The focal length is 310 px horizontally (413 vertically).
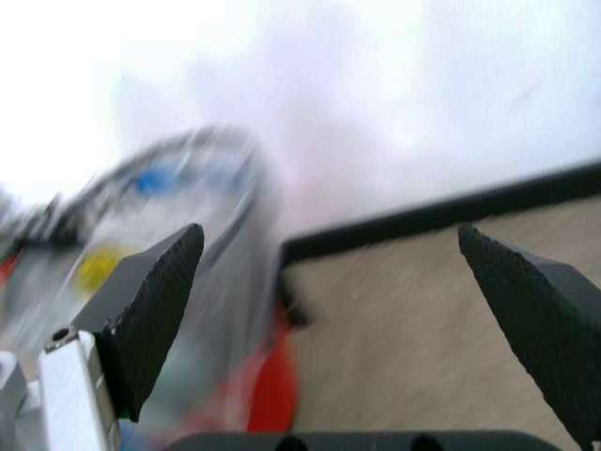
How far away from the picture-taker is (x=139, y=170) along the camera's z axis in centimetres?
37.6

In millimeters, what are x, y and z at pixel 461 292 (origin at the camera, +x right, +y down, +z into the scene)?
(258, 77, 477)

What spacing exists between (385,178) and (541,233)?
256 millimetres

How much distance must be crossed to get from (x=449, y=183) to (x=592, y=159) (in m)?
0.207

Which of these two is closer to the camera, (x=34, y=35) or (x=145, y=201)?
(x=145, y=201)

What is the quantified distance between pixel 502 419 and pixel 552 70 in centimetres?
36.2

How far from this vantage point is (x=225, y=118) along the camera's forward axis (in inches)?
20.90

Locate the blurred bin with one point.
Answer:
[225, 291]

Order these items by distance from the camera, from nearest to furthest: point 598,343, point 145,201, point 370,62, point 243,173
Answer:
1. point 598,343
2. point 243,173
3. point 145,201
4. point 370,62

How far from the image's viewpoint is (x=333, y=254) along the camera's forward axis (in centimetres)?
62.3

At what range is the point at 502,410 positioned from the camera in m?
0.357

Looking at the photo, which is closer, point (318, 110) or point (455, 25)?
point (455, 25)

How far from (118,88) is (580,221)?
790 mm

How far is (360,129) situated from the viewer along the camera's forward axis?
504 millimetres

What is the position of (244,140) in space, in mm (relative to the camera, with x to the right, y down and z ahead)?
(-95, -117, 546)

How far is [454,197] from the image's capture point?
535 mm

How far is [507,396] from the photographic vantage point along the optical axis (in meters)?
0.364

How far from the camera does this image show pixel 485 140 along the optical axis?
0.482 metres
